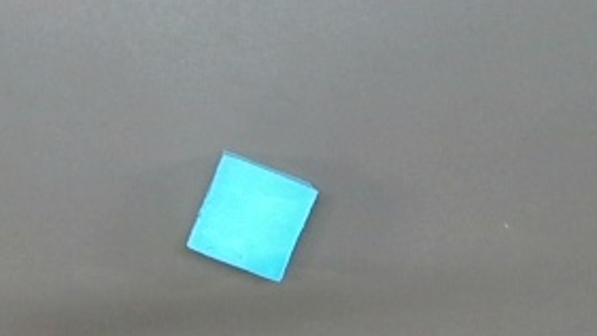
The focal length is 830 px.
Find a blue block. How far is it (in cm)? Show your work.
Position in the image: (256, 207)
Edges: (204, 198), (299, 236)
Size in pixels = sqrt((299 - 204)**2 + (236 - 198)**2) = 102 px
True size ~ 6.1 cm
Distance from the camera = focal length * true size / size in pixels = 830 * 6.1 / 102 = 49.6 cm
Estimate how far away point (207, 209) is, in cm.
48.8
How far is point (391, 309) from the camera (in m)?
0.56
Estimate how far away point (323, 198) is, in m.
0.55
